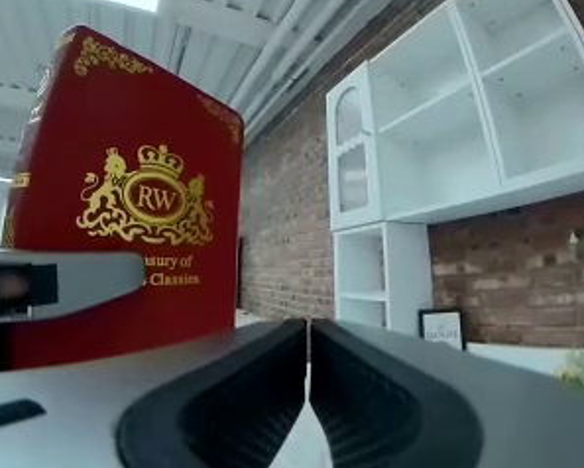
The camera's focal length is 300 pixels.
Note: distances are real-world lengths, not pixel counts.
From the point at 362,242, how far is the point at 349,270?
0.14 m

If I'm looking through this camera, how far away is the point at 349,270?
1.18 m

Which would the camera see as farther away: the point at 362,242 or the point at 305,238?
The point at 305,238

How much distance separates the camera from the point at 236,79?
2.59 m

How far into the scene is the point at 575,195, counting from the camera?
0.64 m

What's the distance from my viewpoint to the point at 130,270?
0.16 m

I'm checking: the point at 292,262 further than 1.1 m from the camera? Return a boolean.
True

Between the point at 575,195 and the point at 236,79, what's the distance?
2.76 m

